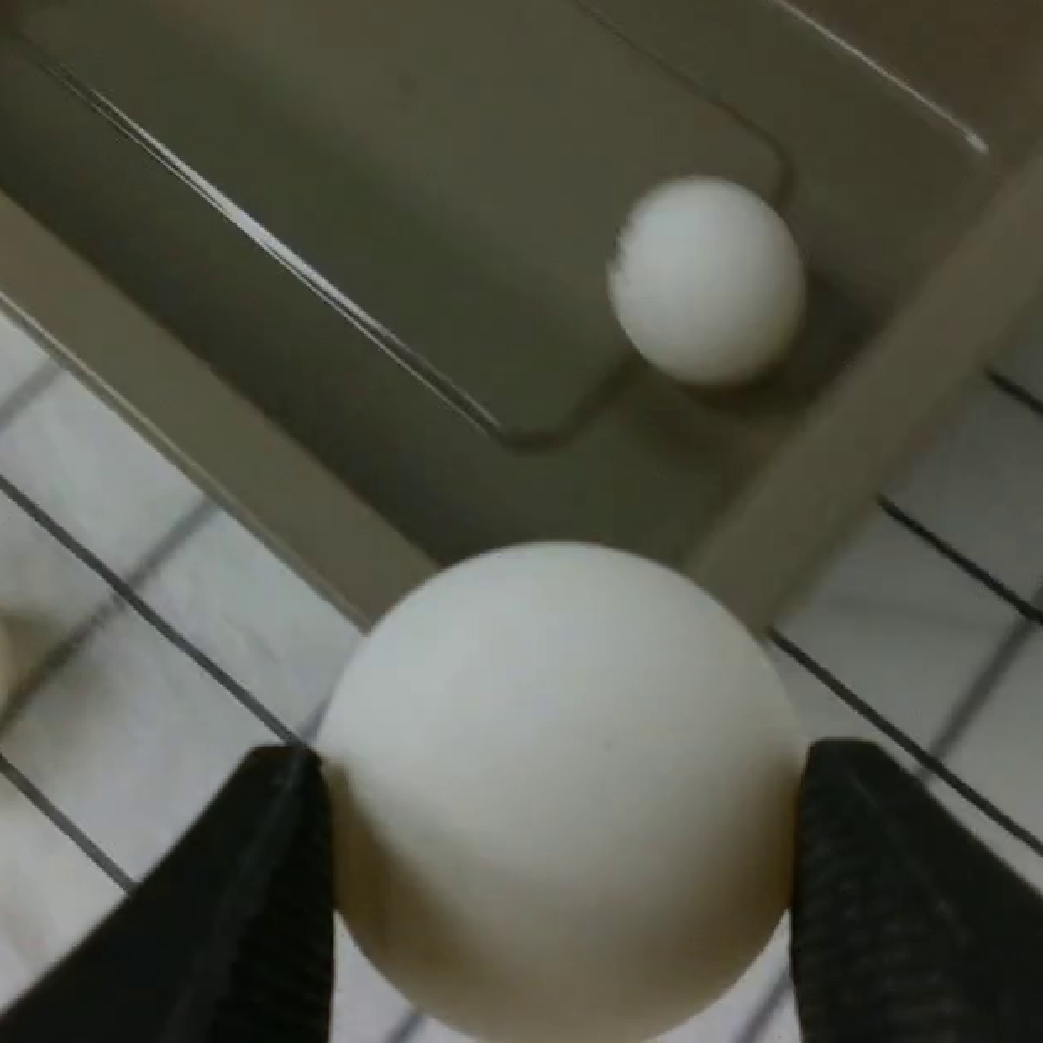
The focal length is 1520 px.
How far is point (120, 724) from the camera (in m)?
0.302
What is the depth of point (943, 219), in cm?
35.0
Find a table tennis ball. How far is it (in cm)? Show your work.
Location: (565, 746)
Endpoints: (331, 793), (795, 793)
Size in pixels = 795 − 331 = 464 px
True size ≈ 3.4 cm
Depth = focal length × true size ÷ size in pixels = 1520 × 3.4 ÷ 464 = 11.1 cm
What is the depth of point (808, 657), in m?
0.310
